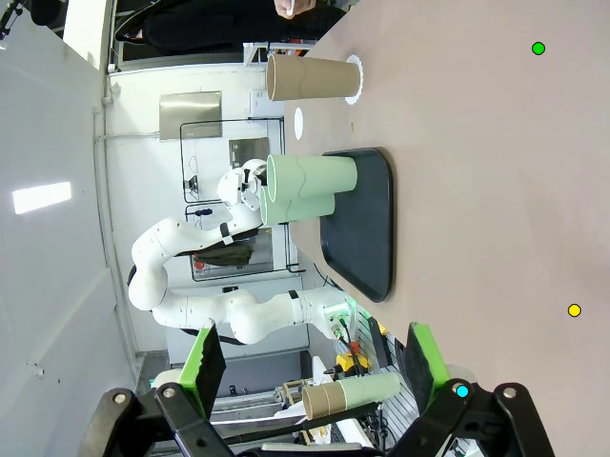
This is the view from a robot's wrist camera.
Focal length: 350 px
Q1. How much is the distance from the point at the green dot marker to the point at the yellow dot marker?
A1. ~23.1cm

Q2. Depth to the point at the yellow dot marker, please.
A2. ~22.8cm

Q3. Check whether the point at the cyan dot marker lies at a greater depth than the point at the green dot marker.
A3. No

